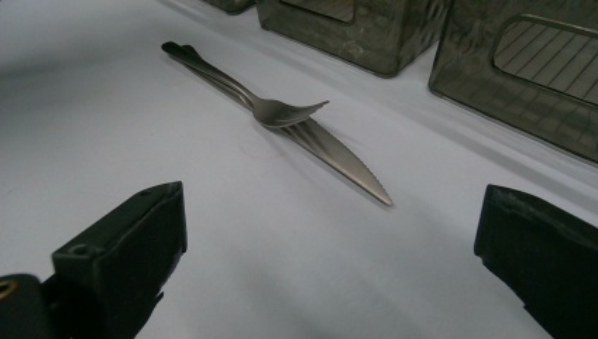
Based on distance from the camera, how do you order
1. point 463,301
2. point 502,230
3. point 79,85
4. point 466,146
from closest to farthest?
point 502,230, point 463,301, point 466,146, point 79,85

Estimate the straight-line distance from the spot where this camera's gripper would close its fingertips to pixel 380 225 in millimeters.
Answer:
53

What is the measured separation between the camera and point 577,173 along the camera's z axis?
15.8 centimetres

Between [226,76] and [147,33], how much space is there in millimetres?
142

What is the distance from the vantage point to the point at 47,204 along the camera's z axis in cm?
18.0

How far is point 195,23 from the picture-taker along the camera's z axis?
316 mm

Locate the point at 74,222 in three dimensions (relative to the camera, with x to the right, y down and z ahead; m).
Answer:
(-0.125, 0.030, 0.170)

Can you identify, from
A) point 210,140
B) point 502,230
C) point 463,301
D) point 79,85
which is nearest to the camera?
point 502,230

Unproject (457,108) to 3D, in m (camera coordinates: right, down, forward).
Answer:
(0.103, -0.040, 0.198)

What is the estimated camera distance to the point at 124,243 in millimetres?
60

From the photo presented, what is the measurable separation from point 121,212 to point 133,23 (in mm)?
344

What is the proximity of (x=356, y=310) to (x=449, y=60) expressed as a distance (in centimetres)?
15.5

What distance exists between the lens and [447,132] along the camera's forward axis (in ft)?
0.608

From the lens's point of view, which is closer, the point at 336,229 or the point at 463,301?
the point at 463,301

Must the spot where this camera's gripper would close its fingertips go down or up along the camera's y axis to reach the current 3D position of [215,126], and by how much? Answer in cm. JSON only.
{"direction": "up", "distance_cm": 3.6}

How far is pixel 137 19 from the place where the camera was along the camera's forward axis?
0.338 meters

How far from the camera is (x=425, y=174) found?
6.59 inches

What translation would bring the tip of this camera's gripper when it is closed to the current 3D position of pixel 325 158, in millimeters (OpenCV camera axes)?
(7, -13, 66)

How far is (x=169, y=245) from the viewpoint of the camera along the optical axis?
76 mm

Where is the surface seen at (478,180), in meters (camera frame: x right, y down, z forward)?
(0.095, 0.006, 0.161)

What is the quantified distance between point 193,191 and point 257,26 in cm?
19.6

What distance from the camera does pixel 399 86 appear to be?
0.217 m

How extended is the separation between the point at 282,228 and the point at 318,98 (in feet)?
0.343

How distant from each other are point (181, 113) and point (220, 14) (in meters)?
0.159

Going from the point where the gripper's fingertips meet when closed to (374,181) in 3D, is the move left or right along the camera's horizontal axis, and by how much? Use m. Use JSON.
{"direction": "right", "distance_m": 0.032}

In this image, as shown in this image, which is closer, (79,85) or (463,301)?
(463,301)

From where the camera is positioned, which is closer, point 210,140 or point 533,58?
point 533,58
